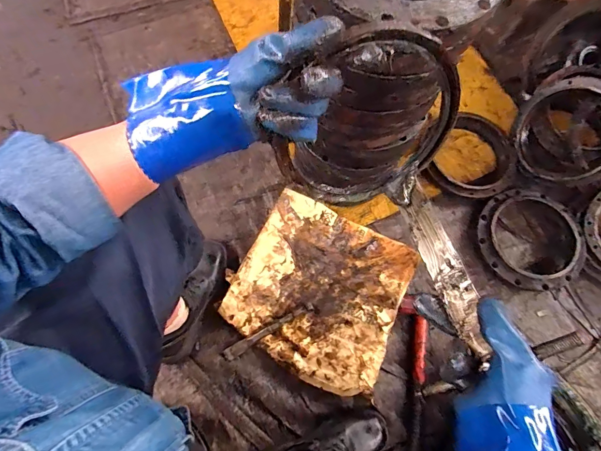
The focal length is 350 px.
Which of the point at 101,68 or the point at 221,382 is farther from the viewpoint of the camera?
the point at 101,68

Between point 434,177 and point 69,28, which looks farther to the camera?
point 69,28

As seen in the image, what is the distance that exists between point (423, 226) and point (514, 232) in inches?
22.82

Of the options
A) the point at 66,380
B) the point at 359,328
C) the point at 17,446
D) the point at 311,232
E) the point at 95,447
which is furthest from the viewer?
the point at 311,232

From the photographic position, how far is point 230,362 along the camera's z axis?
2.416ft

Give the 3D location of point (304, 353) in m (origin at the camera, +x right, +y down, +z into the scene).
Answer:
(0.009, 0.265, 0.723)

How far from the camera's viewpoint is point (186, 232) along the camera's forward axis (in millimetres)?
433

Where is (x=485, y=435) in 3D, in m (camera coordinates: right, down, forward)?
(0.148, 0.167, 0.269)

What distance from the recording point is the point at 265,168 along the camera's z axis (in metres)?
0.887

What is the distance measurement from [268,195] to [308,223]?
0.446 ft

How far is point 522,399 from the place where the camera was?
26.0 centimetres

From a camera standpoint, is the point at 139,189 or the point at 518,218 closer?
the point at 139,189

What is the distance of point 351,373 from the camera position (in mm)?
684

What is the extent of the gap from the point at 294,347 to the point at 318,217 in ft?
0.948

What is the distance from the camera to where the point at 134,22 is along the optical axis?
1.062m

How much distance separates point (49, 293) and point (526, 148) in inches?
39.94

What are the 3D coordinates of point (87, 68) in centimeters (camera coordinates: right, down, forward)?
(-61.4, -45.4, 104.3)

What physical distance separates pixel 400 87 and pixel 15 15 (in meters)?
1.222

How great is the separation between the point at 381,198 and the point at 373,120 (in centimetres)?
34.9

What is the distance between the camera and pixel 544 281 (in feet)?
2.434

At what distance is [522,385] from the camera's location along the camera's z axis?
264 millimetres

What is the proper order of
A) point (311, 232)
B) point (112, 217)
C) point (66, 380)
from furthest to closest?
1. point (311, 232)
2. point (112, 217)
3. point (66, 380)

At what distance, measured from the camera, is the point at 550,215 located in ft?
2.651
